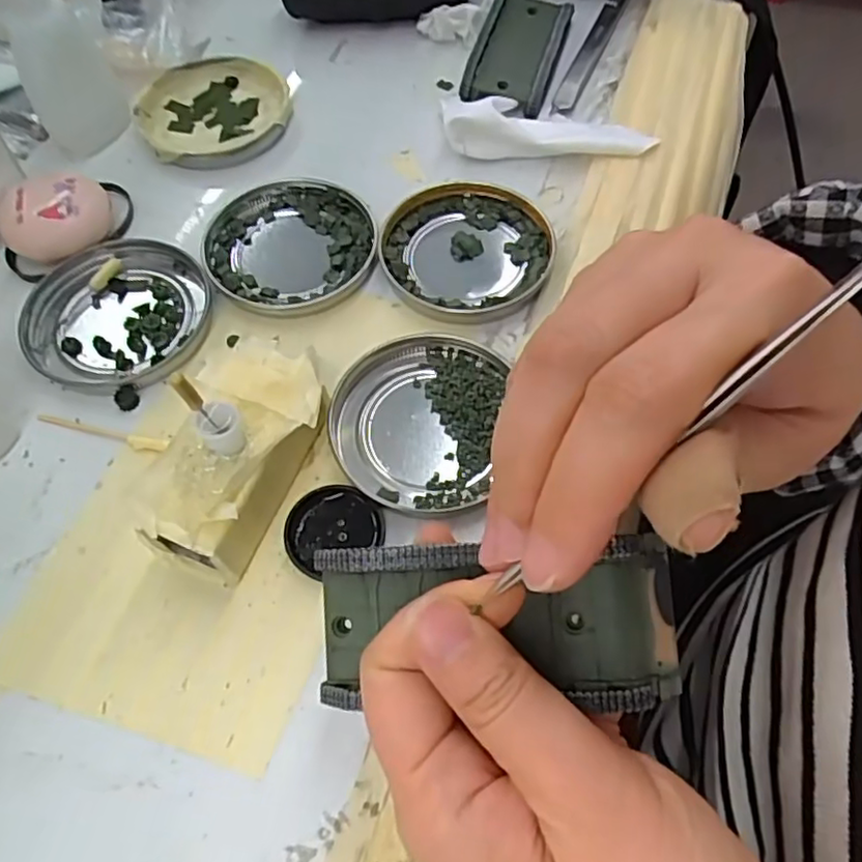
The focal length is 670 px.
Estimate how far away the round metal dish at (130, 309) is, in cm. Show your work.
Edges: (18, 316), (212, 315)
True size ≈ 8.6 cm
Size in the image = √((212 - 18)² + (316 - 315)²) = 194 px
Depth = focal length × true size / size in the image = 670 × 8.6 / 194 = 29.7 cm
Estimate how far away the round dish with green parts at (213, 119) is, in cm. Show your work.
Edges: (133, 112), (292, 112)
True size ≈ 8.5 cm
Size in the image = 292 - 133 = 159 px
Depth = focal length × true size / size in the image = 670 × 8.5 / 159 = 35.8 cm
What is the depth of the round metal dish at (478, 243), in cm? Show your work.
Edges: (378, 251), (555, 251)
True size ≈ 8.2 cm
Size in the image = 555 - 378 = 177 px
Depth = focal length × true size / size in the image = 670 × 8.2 / 177 = 31.0 cm
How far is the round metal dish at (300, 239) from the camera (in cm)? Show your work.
Edges: (202, 248), (376, 248)
True size ≈ 8.2 cm
Size in the image = 376 - 202 = 174 px
Depth = focal length × true size / size in the image = 670 × 8.2 / 174 = 31.6 cm
